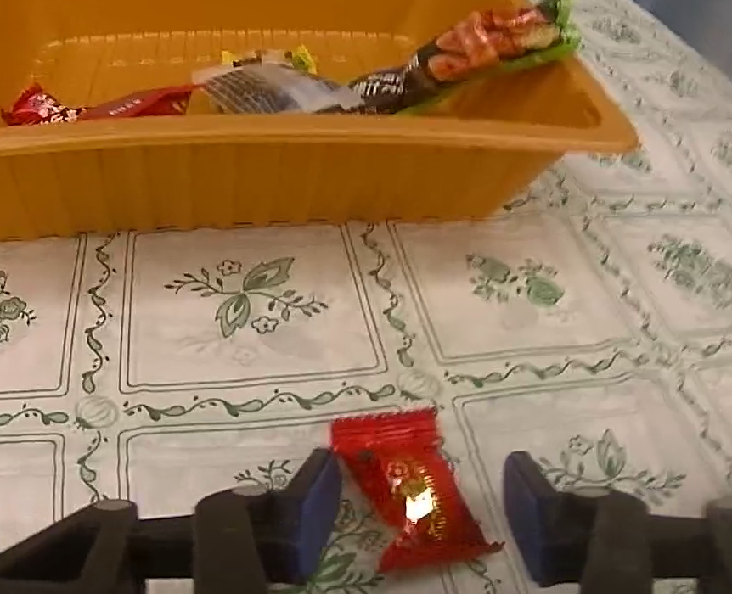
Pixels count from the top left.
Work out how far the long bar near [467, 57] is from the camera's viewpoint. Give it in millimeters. 245 millimeters.
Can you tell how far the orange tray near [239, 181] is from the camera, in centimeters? 20.6 centimeters.
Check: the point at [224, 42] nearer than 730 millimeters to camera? Yes.
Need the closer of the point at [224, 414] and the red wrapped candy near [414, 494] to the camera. The red wrapped candy near [414, 494].
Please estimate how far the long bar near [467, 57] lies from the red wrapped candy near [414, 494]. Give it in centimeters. 17.6 centimeters.
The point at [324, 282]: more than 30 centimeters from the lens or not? No.
